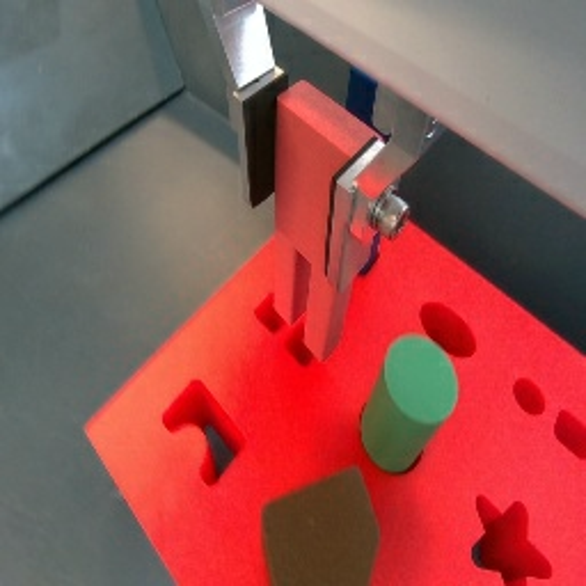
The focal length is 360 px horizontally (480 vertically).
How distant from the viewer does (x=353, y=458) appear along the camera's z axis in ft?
0.617

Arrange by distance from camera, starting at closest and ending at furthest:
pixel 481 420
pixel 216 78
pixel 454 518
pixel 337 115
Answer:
pixel 337 115 → pixel 454 518 → pixel 481 420 → pixel 216 78

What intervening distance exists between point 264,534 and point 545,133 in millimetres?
119

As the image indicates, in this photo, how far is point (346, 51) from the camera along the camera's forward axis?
0.083 meters

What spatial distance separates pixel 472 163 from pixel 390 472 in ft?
0.631

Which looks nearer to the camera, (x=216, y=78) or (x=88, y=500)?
(x=88, y=500)

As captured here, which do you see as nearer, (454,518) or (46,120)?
(454,518)

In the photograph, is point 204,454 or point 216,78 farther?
point 216,78

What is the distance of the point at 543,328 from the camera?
0.765 feet

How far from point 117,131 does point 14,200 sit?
0.111 meters

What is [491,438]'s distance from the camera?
0.646 feet

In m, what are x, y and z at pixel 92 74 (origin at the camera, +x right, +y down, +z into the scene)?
(-0.201, -0.171, 0.368)

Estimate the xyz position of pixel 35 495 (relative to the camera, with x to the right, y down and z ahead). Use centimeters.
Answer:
(-15.5, 9.4, 21.8)

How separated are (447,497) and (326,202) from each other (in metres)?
0.133

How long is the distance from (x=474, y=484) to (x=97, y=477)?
0.223 m

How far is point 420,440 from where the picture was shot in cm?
15.8

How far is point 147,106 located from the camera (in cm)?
39.9

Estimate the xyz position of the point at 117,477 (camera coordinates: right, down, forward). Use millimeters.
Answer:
(-85, 69, 178)

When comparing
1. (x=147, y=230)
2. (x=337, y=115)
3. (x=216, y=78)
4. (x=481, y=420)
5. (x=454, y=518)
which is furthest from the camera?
(x=216, y=78)

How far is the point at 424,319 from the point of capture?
9.67 inches

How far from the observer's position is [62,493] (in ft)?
0.719

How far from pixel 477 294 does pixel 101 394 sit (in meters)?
0.266

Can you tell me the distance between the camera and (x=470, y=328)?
0.756 ft
